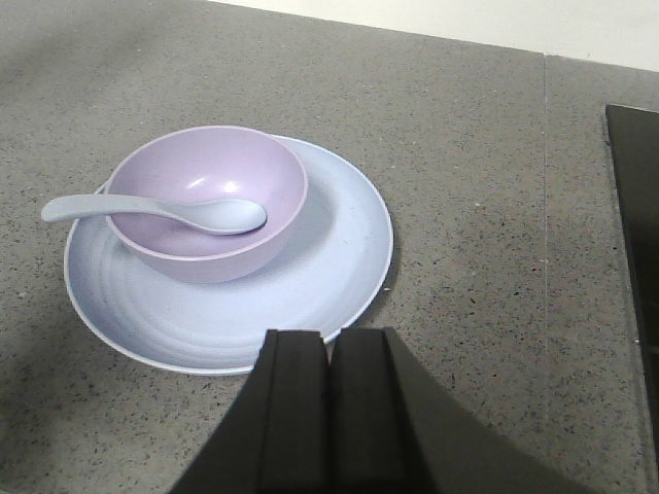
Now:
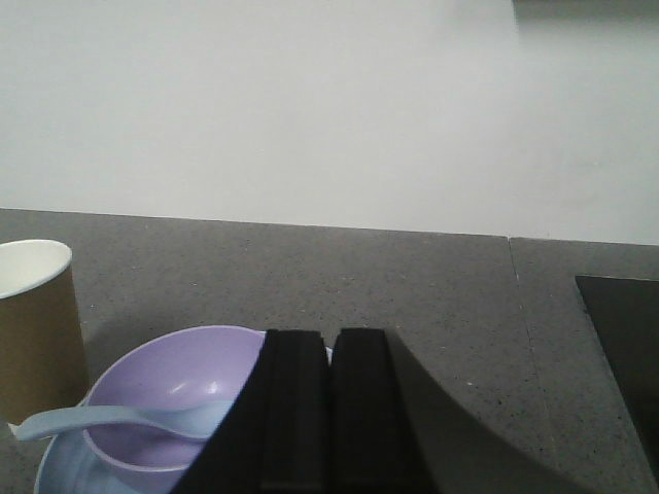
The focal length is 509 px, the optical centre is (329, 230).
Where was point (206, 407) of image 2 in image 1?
[223, 203]
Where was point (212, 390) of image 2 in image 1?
[229, 189]
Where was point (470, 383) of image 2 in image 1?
[477, 204]
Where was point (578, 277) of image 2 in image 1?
[609, 106]
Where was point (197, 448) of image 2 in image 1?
[213, 239]
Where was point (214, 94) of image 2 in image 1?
out of view
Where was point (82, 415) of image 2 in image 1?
[102, 202]
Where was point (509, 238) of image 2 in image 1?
[545, 55]
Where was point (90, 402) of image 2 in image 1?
[109, 191]
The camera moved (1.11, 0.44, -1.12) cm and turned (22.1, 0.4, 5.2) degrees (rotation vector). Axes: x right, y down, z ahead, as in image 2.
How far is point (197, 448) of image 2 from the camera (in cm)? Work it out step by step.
In image 1: (213, 239)
Lens distortion: small
Without the rotation = (213, 239) rotated by (-22.1, -0.4, -5.2) degrees = (209, 459)
Parallax in x = 209 − 197 = 12 px
Pixels from centre = 209 − 329 = -120 px
Depth = (focal length × move right − pixels from centre × move ahead) ÷ parallax = (509 × 1.11 − (-120) × (-1.12)) ÷ 12 = (564.99 − 134.4) ÷ 12 = 430.59 ÷ 12 = 35.9 cm
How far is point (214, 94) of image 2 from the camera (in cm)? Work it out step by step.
In image 1: out of view, so can't triangulate
Depth ≈ 68.3 cm
